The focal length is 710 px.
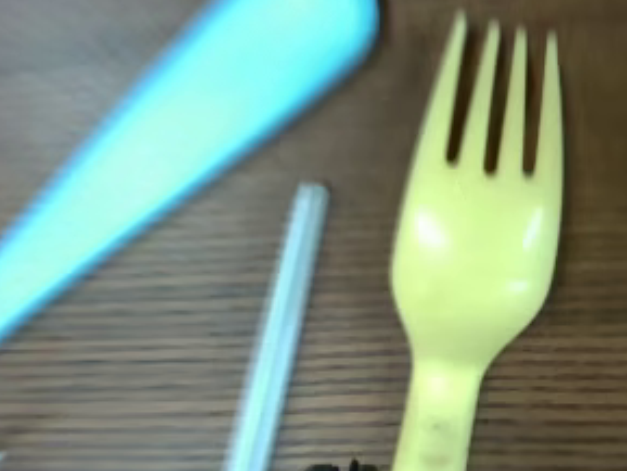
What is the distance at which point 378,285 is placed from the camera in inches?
4.97

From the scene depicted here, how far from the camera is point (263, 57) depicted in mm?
116

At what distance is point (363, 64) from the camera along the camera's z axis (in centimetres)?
12.1

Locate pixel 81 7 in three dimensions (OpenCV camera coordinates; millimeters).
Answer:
(-41, -40, 127)

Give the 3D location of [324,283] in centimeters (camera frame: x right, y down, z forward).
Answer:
(0.2, 0.9, 12.8)

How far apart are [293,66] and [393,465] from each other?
0.242 feet

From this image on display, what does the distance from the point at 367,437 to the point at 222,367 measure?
30mm

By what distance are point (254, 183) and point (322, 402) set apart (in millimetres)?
42

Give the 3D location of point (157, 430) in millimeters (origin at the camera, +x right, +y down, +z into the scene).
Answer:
(-30, 38, 137)

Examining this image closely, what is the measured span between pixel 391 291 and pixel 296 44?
0.046m

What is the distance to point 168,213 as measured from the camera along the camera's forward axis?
0.130 metres

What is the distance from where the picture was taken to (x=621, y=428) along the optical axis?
123 millimetres

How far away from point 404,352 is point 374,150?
3.7cm

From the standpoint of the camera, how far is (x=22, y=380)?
5.49 inches

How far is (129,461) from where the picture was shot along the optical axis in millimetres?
138

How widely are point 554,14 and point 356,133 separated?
0.126 feet

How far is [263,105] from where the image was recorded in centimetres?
11.8

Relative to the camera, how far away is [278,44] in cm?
11.5
